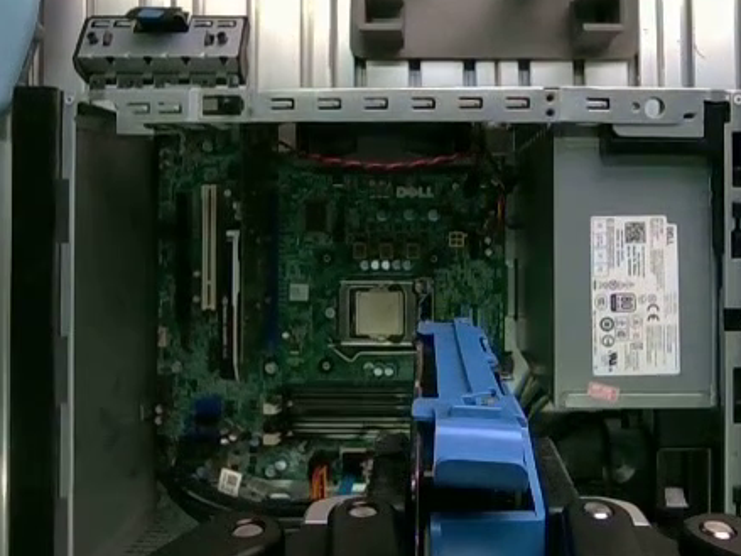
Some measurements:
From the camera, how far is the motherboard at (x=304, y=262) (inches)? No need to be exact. approx. 18 inches
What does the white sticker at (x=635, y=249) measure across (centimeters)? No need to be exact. approx. 4 centimeters
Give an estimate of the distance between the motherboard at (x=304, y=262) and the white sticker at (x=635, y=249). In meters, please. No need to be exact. approx. 0.23 meters
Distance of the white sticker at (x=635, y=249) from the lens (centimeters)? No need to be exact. approx. 32 centimeters
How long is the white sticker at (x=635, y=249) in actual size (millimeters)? approx. 77 millimeters
